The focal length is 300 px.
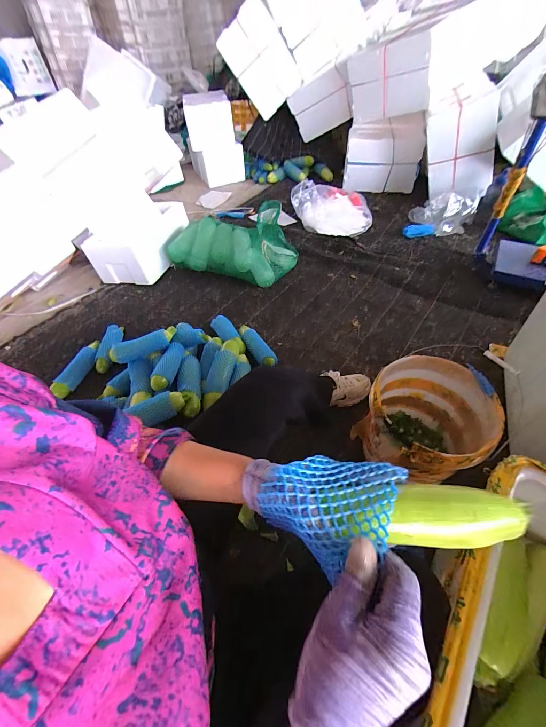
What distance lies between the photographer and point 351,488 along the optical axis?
29.7 cm

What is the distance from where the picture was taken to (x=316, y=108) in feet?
5.80

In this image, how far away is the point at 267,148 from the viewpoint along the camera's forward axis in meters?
1.98

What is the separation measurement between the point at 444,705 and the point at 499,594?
149mm

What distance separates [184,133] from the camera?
1941 millimetres

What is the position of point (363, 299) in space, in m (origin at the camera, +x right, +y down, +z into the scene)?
(0.365, -0.260, 1.203)

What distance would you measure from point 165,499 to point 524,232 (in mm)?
1835

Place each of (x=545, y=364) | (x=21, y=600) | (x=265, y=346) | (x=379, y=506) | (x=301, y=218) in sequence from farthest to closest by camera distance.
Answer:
1. (x=301, y=218)
2. (x=265, y=346)
3. (x=545, y=364)
4. (x=379, y=506)
5. (x=21, y=600)

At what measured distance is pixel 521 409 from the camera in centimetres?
72.1

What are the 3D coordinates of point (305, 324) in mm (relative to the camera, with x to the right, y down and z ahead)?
(120, -146, 1110)

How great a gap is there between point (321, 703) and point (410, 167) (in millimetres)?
2114

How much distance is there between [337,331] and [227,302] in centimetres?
46.9

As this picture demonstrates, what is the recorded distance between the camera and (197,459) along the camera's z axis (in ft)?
1.17

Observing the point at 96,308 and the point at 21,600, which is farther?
the point at 96,308

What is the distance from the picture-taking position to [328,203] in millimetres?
1558

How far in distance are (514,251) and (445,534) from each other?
1367 millimetres

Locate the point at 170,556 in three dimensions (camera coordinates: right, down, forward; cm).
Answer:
(-9.2, 17.4, 26.8)

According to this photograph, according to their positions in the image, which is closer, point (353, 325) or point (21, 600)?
point (21, 600)

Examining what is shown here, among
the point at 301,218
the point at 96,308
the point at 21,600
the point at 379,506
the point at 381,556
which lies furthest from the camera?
the point at 301,218

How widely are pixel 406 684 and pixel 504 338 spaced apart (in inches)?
46.45

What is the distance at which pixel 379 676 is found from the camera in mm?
193

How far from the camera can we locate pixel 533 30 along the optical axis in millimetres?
1706
